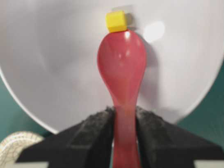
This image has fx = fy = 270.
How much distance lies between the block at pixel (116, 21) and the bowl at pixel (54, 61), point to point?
2.3 inches.

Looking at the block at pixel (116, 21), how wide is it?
0.6 inches.

